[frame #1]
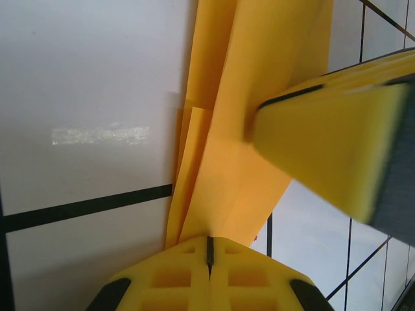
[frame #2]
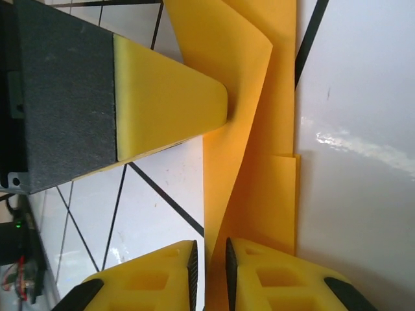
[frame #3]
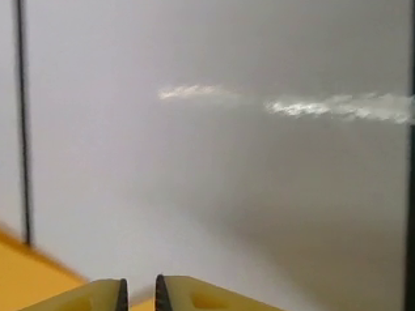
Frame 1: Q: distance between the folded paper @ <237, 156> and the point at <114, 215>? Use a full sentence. A string stretched from the folded paper @ <237, 156> to the point at <114, 215> would measure 0.047 metres.
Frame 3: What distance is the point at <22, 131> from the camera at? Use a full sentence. From the look of it, the point at <22, 131> is 0.140 metres from the camera.
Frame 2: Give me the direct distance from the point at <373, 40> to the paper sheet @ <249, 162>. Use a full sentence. The segment joining the point at <373, 40> and the paper sheet @ <249, 162> has a length of 0.052 metres.
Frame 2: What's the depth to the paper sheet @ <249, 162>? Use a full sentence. The estimated depth of the paper sheet @ <249, 162> from the camera is 0.095 metres.
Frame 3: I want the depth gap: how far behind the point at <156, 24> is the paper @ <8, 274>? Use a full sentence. The camera's distance to the paper @ <8, 274> is greater than its distance to the point at <156, 24> by 0.040 metres.
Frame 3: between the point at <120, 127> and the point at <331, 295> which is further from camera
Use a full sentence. For the point at <120, 127> versus the point at <331, 295>, the deeper object is the point at <120, 127>.
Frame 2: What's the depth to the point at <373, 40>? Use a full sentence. From where the picture was taken, the point at <373, 40> is about 0.069 metres away.
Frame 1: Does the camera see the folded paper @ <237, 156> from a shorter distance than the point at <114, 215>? No
